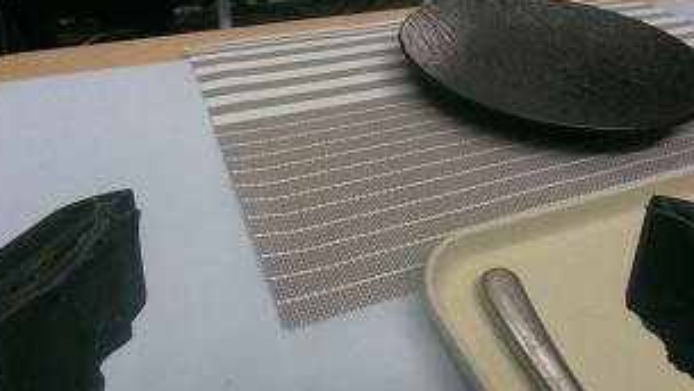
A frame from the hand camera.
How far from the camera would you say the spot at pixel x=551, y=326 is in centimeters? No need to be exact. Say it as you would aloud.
nineteen centimetres
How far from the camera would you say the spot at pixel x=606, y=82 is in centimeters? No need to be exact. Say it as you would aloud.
thirty-four centimetres
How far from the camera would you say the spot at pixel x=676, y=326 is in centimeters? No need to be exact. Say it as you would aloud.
eight centimetres
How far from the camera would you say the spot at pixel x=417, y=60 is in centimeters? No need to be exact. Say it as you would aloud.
thirty-two centimetres
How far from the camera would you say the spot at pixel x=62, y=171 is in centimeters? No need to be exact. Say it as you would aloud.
twenty-five centimetres
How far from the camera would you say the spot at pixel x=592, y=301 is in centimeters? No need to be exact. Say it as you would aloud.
twenty centimetres
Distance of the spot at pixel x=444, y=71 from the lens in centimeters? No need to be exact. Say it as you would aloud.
thirty-three centimetres
